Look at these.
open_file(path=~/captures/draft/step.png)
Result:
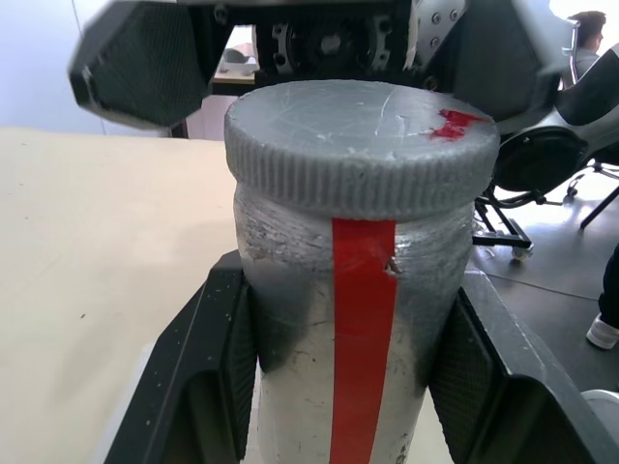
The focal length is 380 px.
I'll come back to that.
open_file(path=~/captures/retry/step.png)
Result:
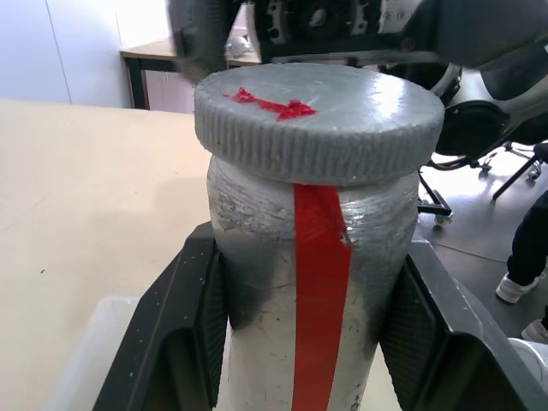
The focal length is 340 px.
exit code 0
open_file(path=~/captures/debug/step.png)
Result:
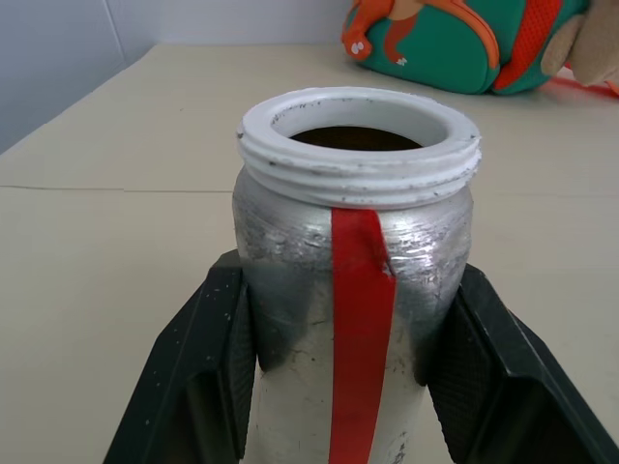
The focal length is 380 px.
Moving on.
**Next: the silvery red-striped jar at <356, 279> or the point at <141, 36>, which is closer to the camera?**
The silvery red-striped jar at <356, 279>.

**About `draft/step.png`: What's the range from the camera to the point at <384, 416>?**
7.5 centimeters.

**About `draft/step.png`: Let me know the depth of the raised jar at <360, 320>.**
6.2 centimeters.

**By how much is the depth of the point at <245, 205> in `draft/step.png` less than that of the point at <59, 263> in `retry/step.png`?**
24.0 centimeters.

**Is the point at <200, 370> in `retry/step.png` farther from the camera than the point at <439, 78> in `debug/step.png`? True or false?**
False.

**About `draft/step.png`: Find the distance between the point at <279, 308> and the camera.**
6.7 centimeters.

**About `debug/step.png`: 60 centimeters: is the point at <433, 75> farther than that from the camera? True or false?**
False.

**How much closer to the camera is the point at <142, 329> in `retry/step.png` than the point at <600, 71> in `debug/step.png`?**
25.7 centimeters.

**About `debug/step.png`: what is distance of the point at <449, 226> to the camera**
6.1 centimeters.

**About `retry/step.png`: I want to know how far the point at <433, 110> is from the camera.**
6.2 centimeters.

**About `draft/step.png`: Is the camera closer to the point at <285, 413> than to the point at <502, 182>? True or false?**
True.

